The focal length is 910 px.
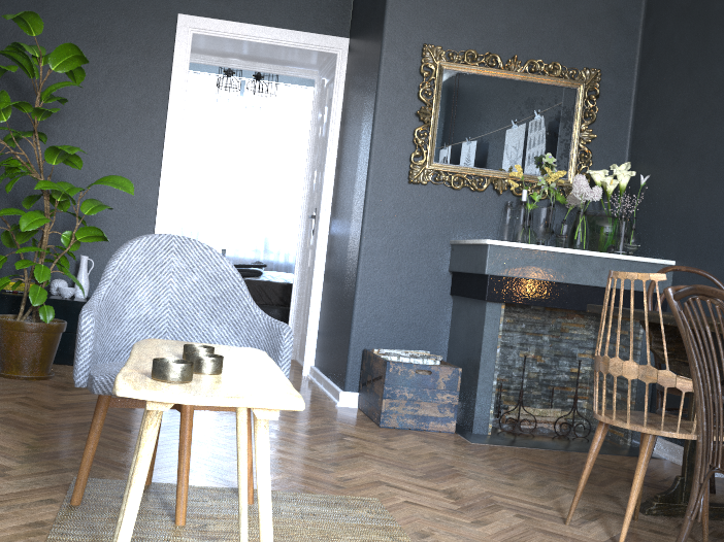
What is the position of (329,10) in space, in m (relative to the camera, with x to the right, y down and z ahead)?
(-0.22, -1.74, 6.10)

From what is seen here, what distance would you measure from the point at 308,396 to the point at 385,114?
5.40ft

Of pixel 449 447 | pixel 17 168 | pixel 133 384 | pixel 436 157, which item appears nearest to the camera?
pixel 133 384

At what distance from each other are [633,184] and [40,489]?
373cm

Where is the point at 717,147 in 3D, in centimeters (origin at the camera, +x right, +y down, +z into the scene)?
(169, -59, 447)

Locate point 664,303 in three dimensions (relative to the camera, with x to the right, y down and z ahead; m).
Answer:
(1.54, 0.16, 4.76)

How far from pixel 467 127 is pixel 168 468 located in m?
2.76

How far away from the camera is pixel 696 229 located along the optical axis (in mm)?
4569

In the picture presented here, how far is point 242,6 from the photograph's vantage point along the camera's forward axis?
236 inches

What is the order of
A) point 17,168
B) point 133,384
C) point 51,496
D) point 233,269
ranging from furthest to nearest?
point 17,168, point 233,269, point 51,496, point 133,384

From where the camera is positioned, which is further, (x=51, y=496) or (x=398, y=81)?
(x=398, y=81)

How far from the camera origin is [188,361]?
1.58 metres

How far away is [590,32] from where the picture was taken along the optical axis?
5259mm

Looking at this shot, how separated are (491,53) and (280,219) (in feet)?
18.7

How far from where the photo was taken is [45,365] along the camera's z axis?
4.70 m

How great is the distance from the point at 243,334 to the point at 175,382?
53.8 inches

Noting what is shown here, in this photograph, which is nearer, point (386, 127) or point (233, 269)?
point (233, 269)

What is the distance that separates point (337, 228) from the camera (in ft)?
18.9

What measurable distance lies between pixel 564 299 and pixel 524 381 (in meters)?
0.73

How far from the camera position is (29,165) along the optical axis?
4.83 m

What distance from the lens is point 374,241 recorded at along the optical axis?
5.04m

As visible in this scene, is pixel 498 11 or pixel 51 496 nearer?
pixel 51 496

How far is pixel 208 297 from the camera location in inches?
115
